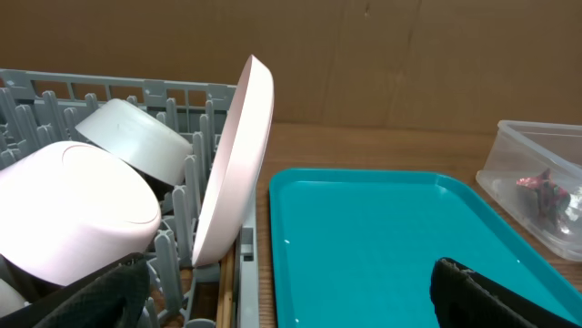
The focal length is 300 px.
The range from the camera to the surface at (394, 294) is 285mm.
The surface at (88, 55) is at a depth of 516mm.
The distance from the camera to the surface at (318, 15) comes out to 519mm.
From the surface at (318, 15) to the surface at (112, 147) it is 413mm.
